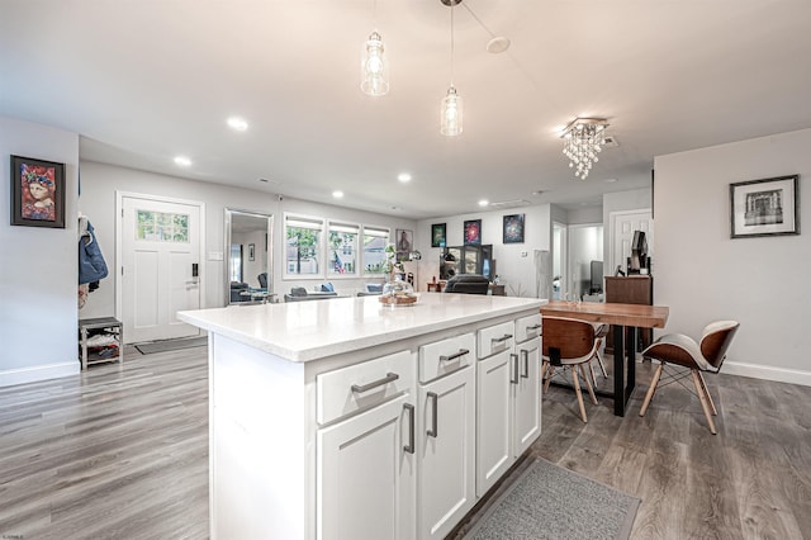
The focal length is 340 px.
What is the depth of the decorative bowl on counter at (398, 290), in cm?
176.7
